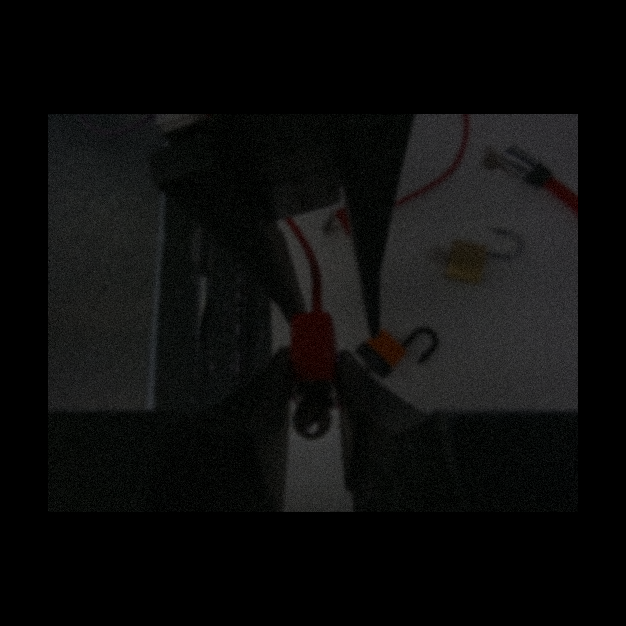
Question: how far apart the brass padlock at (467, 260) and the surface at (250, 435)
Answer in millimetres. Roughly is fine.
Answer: 391 millimeters

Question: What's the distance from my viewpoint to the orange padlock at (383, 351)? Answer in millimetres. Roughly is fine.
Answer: 378 millimeters

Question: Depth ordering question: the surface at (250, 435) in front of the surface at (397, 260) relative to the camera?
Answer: Yes

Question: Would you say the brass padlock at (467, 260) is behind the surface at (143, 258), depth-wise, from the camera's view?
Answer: No

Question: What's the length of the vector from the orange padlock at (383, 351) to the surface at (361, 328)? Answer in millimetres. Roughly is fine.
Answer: 45 millimeters

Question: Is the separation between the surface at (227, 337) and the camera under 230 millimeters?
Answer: No

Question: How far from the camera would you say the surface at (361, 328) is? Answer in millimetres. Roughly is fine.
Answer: 408 millimeters

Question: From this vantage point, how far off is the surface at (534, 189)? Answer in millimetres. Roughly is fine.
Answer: 405 millimeters

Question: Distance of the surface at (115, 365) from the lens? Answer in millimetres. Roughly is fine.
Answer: 459 millimeters

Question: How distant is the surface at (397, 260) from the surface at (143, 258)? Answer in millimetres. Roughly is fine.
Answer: 364 millimeters

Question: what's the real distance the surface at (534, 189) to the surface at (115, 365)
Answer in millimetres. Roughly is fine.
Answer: 599 millimeters

